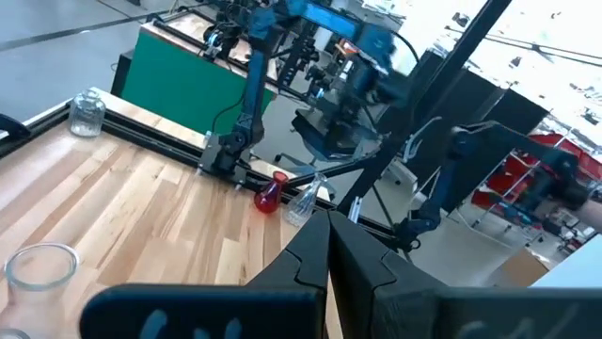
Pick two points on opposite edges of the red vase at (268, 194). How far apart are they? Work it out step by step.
Physical size ≈ 11.0 cm
Edges: (261, 211), (280, 172)
Apparent size = sqrt((280 - 261)^2 + (211 - 172)^2) = 43 px
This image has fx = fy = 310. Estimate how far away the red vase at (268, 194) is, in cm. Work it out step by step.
Distance = focal length * physical size / apparent size = 310 * 11.0 / 43 = 79.3 cm
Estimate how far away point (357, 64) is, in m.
0.62
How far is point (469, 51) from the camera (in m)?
0.67
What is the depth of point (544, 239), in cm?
391.3
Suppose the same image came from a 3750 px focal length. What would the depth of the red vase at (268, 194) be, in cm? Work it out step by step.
Distance = focal length * physical size / apparent size = 3750 * 11.0 / 43 = 959.3 cm
